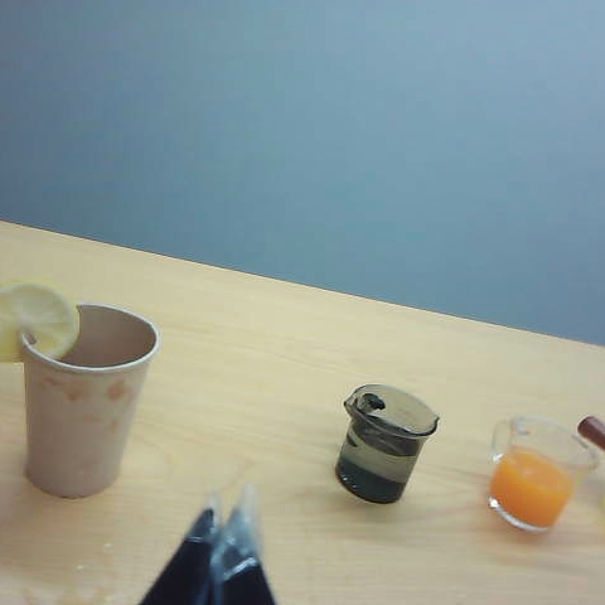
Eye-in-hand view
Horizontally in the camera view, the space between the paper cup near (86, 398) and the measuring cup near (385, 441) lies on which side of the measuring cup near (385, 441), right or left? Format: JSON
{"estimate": "left"}
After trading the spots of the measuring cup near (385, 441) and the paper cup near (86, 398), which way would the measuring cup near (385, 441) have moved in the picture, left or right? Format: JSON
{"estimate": "left"}
